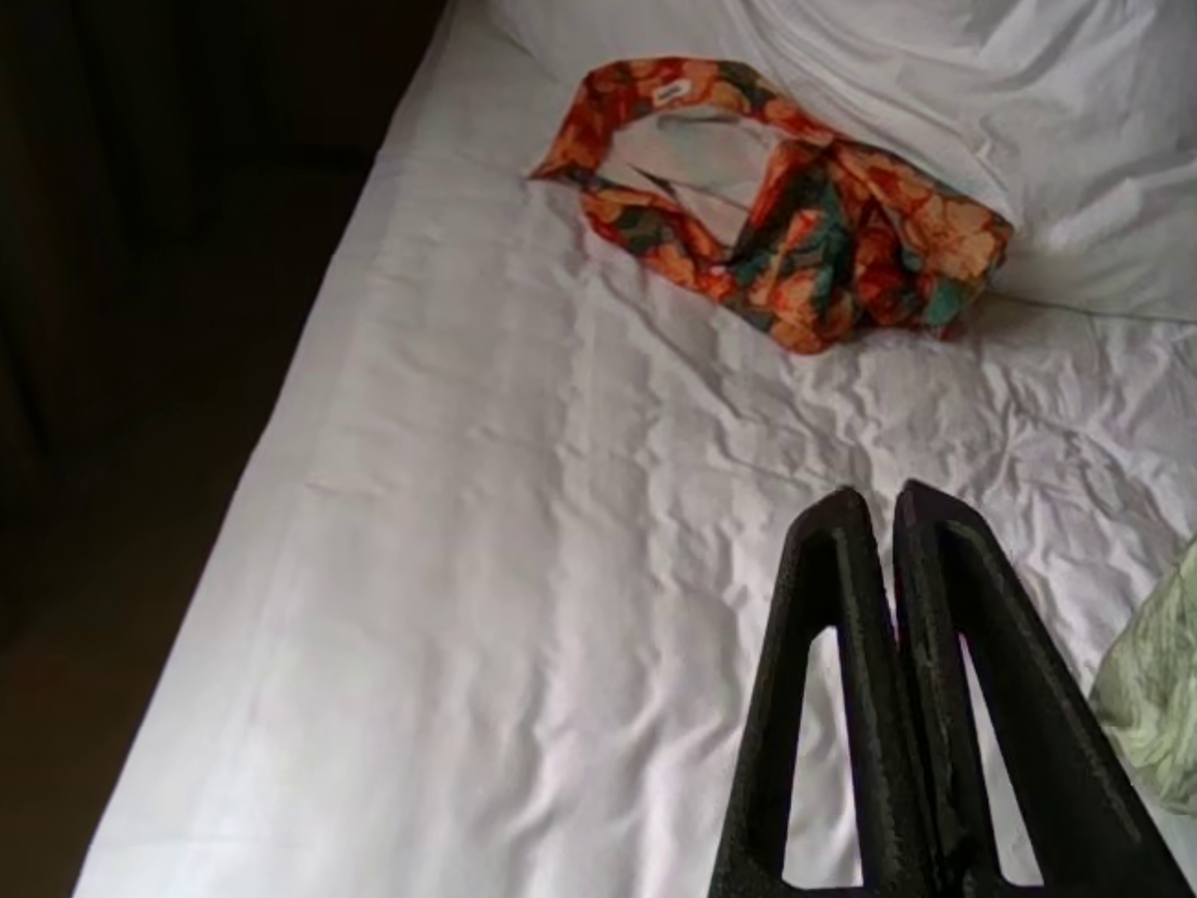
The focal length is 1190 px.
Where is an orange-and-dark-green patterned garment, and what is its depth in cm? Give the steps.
Pixel: (781, 216)
Edge pixels: (716, 299), (819, 124)
Span in the image = √((819 − 716)² + (299 − 124)²) = 203 px
Actual span ≈ 18.8 cm
Depth = focal length × actual span / span in the image = 1190 × 18.8 / 203 = 110.2 cm
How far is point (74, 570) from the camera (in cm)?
145.9
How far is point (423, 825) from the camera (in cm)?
67.5
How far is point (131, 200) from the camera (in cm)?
176.0
